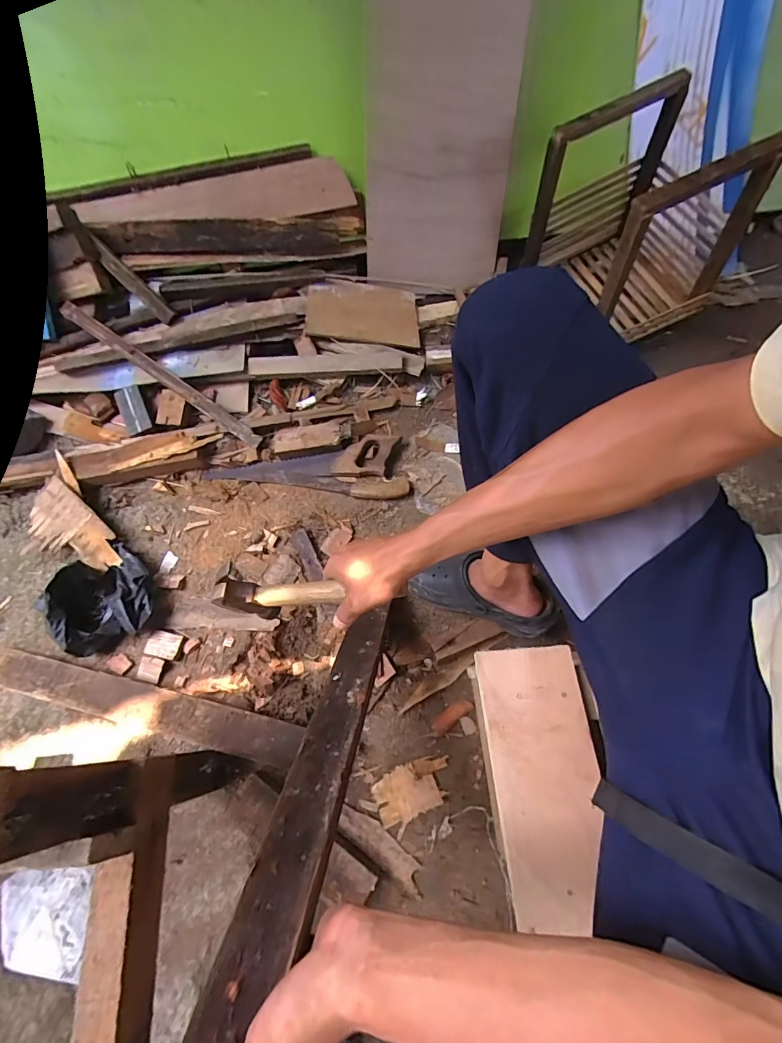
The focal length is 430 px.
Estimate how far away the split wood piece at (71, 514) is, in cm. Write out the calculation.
Edges: (54, 460), (121, 560)
True span ≈ 23.4 cm
Apparent span = √((121 - 54)² + (560 - 460)²) = 120 px
Depth = focal length × true span / apparent span = 430 × 23.4 / 120 = 83.8 cm
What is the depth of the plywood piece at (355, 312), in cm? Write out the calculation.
Edges: (305, 306), (418, 321)
True span ≈ 27.4 cm
Apparent span = √((418 - 305)² + (321 - 306)²) = 114 px
Depth = focal length × true span / apparent span = 430 × 27.4 / 114 = 103.4 cm
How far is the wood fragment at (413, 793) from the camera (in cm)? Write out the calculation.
Edges: (370, 793), (443, 793)
True span ≈ 11.4 cm
Apparent span = 443 - 370 = 73 px
Depth = focal length × true span / apparent span = 430 × 11.4 / 73 = 67.2 cm
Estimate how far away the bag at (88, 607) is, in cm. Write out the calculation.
Edges: (47, 629), (151, 575)
True span ≈ 20.5 cm
Apparent span = √((151 - 47)² + (629 - 575)²) = 117 px
Depth = focal length × true span / apparent span = 430 × 20.5 / 117 = 75.3 cm
